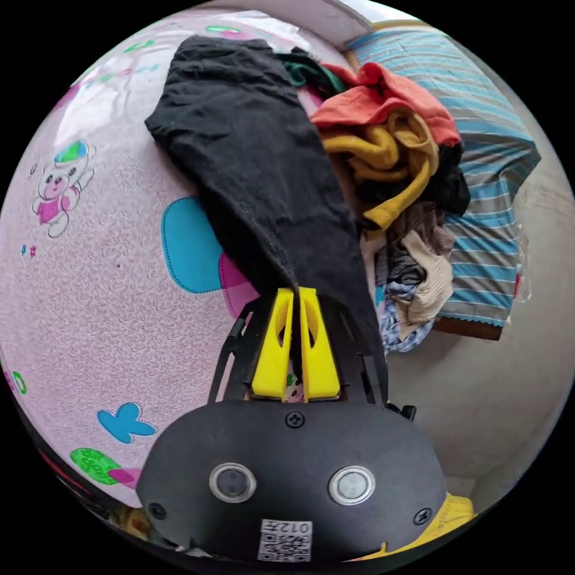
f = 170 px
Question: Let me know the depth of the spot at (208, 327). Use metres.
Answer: about 0.187 metres

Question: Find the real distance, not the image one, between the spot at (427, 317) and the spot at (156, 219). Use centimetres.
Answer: about 73.4 centimetres

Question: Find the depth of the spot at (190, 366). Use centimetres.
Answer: about 17.8 centimetres

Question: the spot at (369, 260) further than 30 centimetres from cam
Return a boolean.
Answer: true

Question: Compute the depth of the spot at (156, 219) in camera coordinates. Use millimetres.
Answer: about 133 millimetres

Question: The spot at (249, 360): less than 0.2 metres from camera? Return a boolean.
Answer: true

